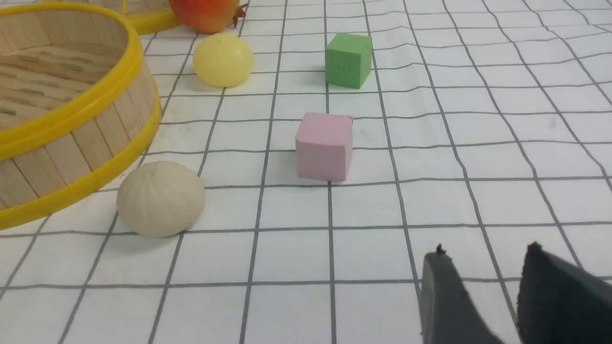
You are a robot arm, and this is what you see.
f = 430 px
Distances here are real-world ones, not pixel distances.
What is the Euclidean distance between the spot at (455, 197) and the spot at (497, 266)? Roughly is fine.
About 2 inches apart.
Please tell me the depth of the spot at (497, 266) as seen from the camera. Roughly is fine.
About 10 inches from the camera.
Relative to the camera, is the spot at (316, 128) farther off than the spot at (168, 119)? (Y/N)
N
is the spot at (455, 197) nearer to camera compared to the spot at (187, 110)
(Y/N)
Y
